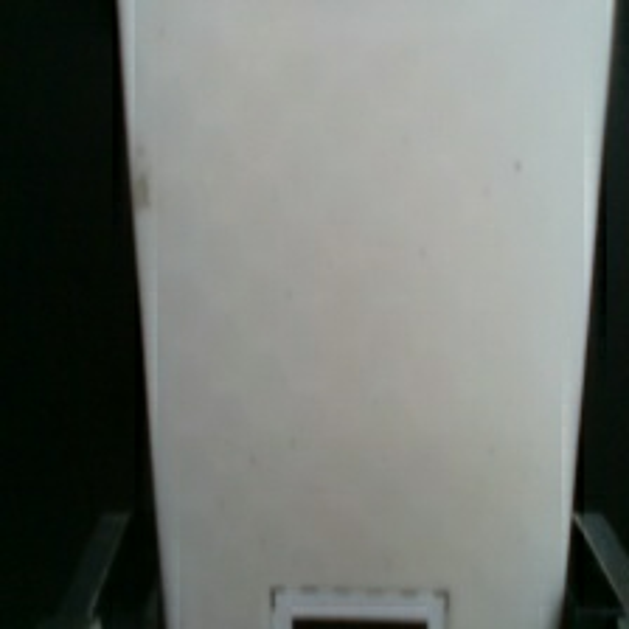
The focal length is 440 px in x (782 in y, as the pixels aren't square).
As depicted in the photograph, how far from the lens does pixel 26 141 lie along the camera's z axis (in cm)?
20.7

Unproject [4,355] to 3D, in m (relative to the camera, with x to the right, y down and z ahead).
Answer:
(-0.154, 0.013, 0.217)

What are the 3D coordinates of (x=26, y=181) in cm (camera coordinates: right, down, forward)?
(-13.7, -3.4, 20.9)

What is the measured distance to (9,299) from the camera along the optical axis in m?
0.22

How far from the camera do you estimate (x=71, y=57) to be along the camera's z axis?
0.20 metres

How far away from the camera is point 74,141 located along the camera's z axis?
20.6 centimetres

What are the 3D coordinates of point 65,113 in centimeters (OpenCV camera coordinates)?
(-11.7, -5.1, 20.5)

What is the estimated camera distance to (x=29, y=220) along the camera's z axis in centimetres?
21.0

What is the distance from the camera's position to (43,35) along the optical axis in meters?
0.20

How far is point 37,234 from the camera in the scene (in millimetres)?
210

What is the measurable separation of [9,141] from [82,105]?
0.04 meters

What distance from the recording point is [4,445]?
0.724ft

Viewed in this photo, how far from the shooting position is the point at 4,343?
0.713 ft
